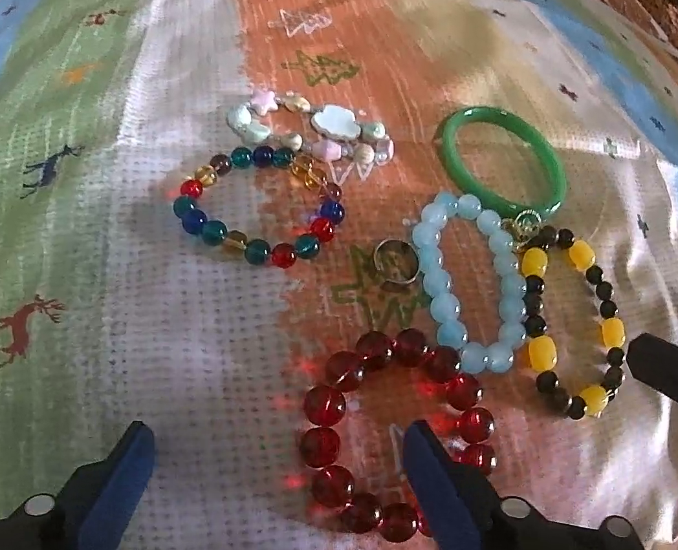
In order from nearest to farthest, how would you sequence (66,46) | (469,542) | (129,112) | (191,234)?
(469,542) < (191,234) < (129,112) < (66,46)

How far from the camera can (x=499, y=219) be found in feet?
0.56

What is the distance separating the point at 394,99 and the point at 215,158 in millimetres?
101

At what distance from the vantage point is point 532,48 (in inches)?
10.44

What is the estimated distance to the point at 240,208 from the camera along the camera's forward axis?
0.497 feet

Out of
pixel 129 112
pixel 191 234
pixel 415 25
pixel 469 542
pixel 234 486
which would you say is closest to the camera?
pixel 469 542

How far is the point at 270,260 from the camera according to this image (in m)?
0.14

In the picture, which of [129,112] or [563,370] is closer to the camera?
[563,370]

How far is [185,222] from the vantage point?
141mm

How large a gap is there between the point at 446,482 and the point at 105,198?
159mm

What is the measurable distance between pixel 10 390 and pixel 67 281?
4.7cm

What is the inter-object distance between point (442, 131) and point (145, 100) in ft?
0.49

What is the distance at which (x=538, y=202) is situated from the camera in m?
0.18

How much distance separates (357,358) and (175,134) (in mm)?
127

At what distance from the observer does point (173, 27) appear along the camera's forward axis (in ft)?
0.68

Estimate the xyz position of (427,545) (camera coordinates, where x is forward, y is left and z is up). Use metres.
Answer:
(0.108, -0.033, -0.087)

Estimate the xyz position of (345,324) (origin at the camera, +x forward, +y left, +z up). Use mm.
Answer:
(138, -2, -17)

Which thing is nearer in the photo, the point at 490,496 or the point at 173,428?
the point at 490,496

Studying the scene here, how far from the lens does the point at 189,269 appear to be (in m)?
0.14

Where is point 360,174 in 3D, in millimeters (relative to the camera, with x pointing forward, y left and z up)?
(170, -10, 44)

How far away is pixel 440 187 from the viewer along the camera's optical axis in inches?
6.92

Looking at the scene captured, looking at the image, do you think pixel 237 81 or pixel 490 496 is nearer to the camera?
pixel 490 496

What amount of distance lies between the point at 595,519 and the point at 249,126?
0.756 feet
